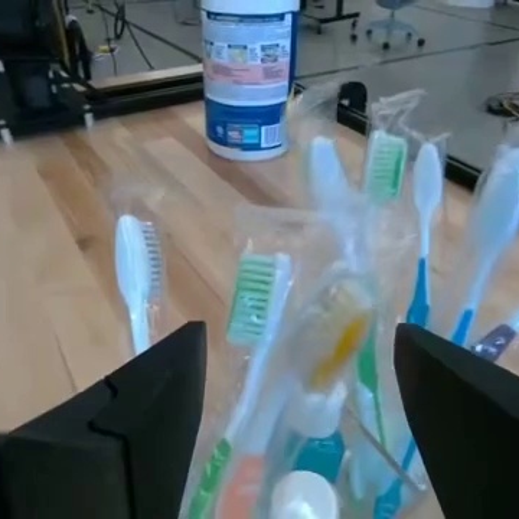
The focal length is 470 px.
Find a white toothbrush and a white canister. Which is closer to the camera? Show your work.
White toothbrush: at (498, 215), depth ~ 14.6 cm
White canister: at (248, 26), depth ~ 47.3 cm
Comparison: 14.6 < 47.3
Closer: white toothbrush
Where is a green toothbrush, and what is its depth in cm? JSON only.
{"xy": [264, 271], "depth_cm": 14.7}
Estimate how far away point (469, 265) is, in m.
0.156
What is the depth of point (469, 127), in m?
2.979
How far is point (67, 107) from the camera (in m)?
0.637
